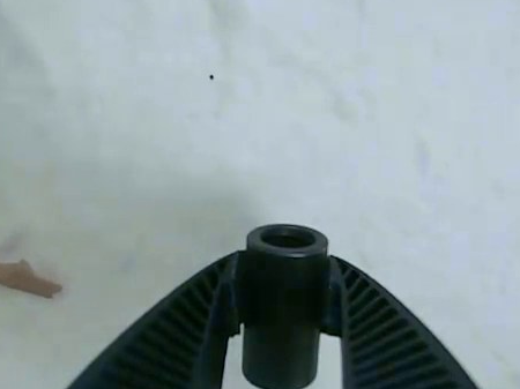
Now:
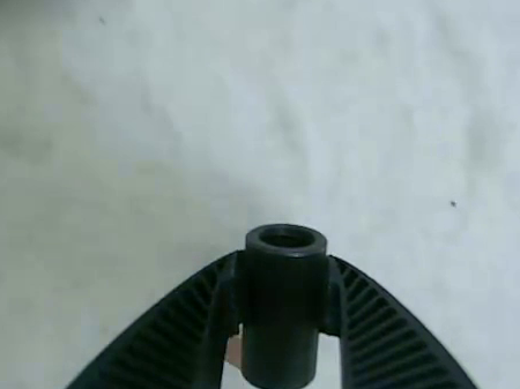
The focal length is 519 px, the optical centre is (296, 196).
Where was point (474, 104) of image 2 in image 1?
out of view
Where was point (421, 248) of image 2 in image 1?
[210, 145]
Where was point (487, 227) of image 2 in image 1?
[271, 108]
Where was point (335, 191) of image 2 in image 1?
[101, 106]
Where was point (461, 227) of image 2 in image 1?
[245, 114]
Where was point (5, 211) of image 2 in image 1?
out of view
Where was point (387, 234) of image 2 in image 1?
[170, 139]
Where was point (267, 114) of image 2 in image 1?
[1, 41]
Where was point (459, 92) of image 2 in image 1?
out of view
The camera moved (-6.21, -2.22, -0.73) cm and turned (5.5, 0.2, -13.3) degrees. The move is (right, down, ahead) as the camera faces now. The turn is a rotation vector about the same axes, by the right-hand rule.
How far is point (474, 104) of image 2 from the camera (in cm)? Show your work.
In image 1: out of view, so can't triangulate
Depth ≈ 15.6 cm
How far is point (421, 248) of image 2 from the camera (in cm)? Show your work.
In image 1: (210, 145)
Lens distortion: small
Corrected for the turn = (210, 145) rotated by (-5.5, -0.2, 13.3) degrees = (217, 176)
Parallax in x = 217 - 421 = -204 px
Pixels from centre = 217 - 296 = -79 px
Depth = (focal length × move right - pixels from centre × move ahead) / parallax = (519 × (-6.21) - (-79) × (-0.73)) / (-204) = (-3222.99 - 57.67) / (-204) = -3280.66 / (-204) = 16.1 cm
